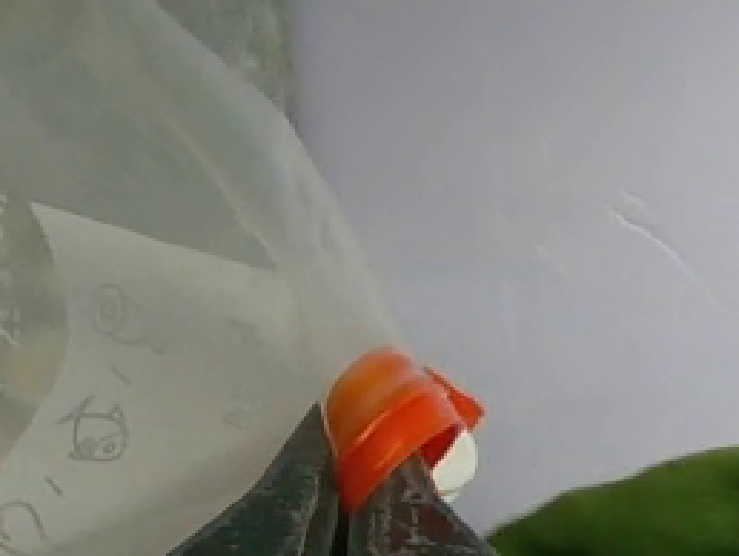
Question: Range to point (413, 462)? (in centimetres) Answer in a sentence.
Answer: From the viewpoint of this photo, point (413, 462) is 12.8 cm away.

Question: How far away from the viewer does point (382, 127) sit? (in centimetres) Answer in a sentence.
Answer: Relative to the camera, point (382, 127) sits at a depth of 74.3 cm.

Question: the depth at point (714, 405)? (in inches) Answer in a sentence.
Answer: Point (714, 405) has a depth from the camera of 26.2 in.

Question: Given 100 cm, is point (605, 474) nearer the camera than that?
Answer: Yes

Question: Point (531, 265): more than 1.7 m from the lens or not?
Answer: No

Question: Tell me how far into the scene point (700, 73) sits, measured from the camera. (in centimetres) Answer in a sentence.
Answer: The camera is separated from point (700, 73) by 66.2 cm.

